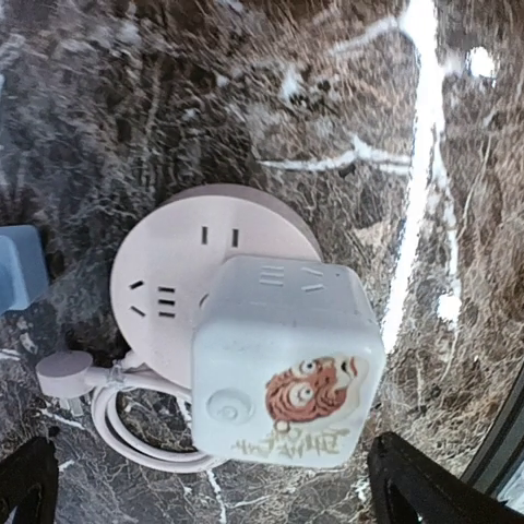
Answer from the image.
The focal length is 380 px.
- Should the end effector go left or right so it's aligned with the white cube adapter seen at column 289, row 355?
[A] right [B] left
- A
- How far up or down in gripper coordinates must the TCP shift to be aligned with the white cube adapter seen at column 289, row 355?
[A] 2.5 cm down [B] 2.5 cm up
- B
